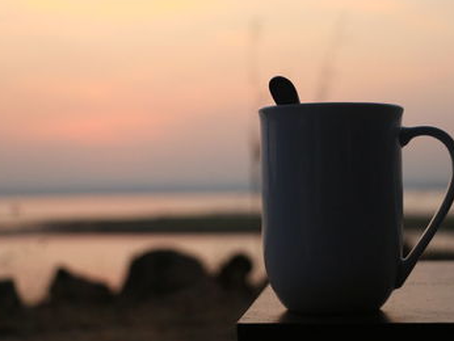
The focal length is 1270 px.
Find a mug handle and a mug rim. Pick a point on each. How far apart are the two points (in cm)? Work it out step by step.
Mug handle: pixel (445, 203), depth ≈ 73.7 cm
Mug rim: pixel (332, 105), depth ≈ 70.7 cm
Gap across the image ≈ 8.7 cm
Depth gap = 73.7 - 70.7 = 3.0 cm
Straight-line distance = √(gap across the image² + depth gap²) = √(8.7² + 3.0²) = 9.2 cm
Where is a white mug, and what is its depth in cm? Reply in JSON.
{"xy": [339, 203], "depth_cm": 71.1}
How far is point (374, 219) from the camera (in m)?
0.72
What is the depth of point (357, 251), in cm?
71.4
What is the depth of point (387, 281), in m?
0.73
